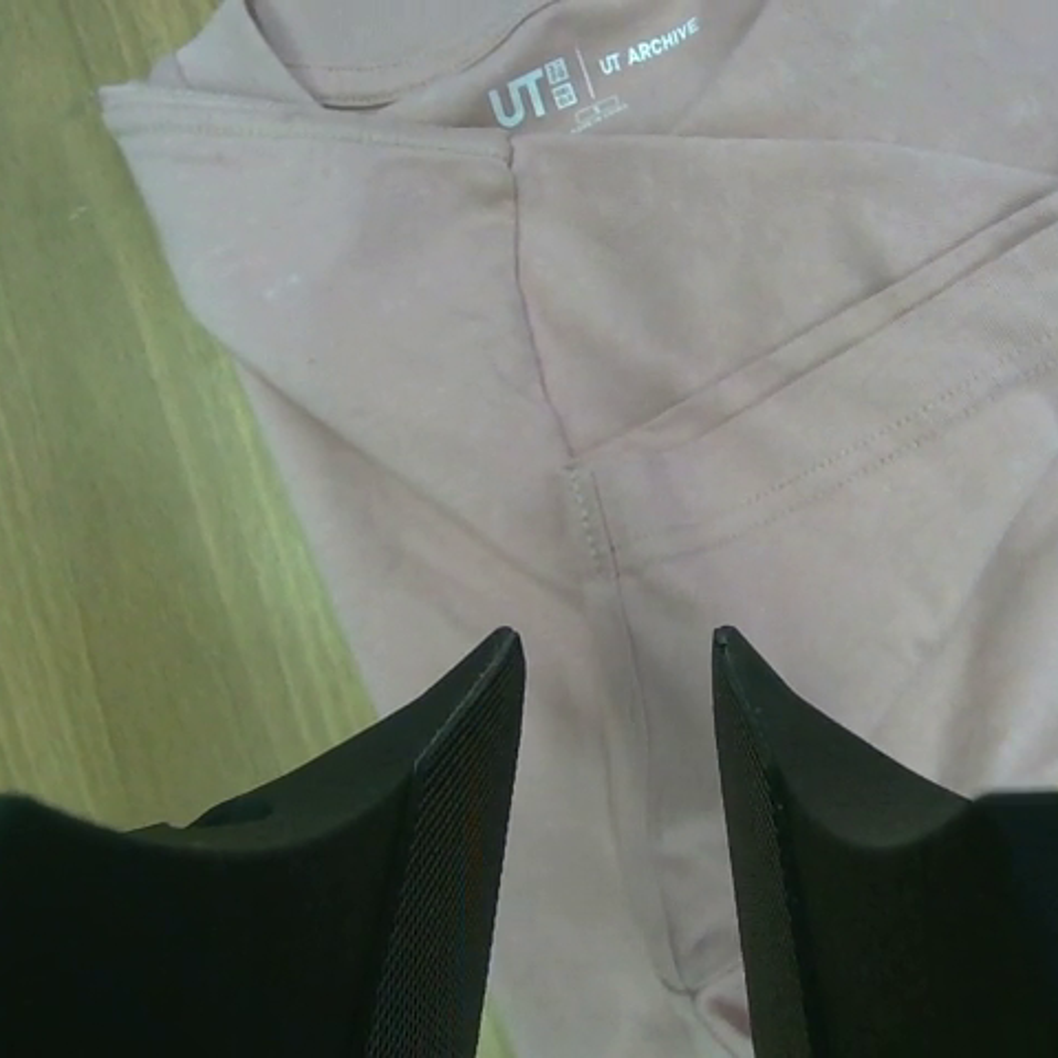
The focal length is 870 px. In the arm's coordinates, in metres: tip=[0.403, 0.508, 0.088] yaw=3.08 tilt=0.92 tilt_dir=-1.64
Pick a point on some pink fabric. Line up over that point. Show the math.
Pink fabric: at (898, 340)
Spot straight below the gripper: (621, 628)
Offset right in the image ≈ 0.061 m
Offset up in the image ≈ 0.062 m
Image right, in the arm's axes = (cos(yaw), sin(yaw)) = (cos(3.08), sin(3.08)) = (-0.998, 0.062)
Image up, in the arm's axes = (-sin(yaw), cos(yaw)) = (-0.062, -0.998)
Move = offset right × image right + offset up × image up = 0.061 × (-0.998, 0.062) + 0.062 × (-0.062, -0.998) = (-0.065, -0.058) m
Target = tip + move = (0.403, 0.508) + (-0.065, -0.058) = (0.338, 0.450) m
Length of the move = √((-0.065)² + (-0.058)²) = 0.087 m
Lined up before the move (within 0.02 m)? 0.087 ≥ 0.02, so no
